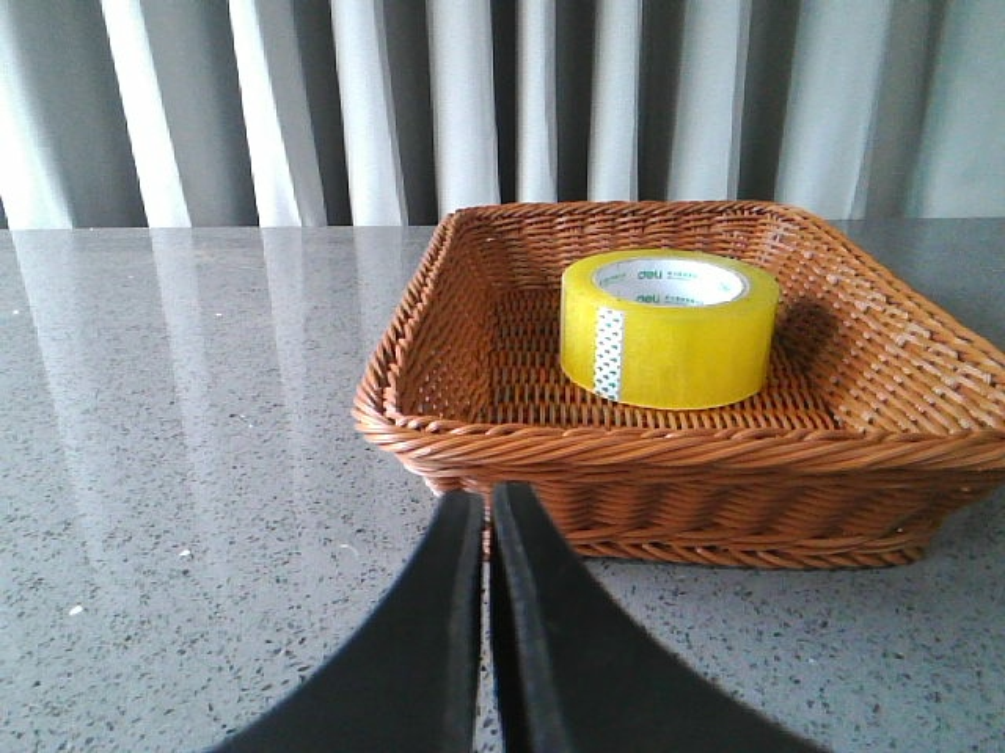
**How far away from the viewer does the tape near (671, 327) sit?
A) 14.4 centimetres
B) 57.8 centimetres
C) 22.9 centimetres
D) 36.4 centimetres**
D) 36.4 centimetres

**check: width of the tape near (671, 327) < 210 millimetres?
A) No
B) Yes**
B) Yes

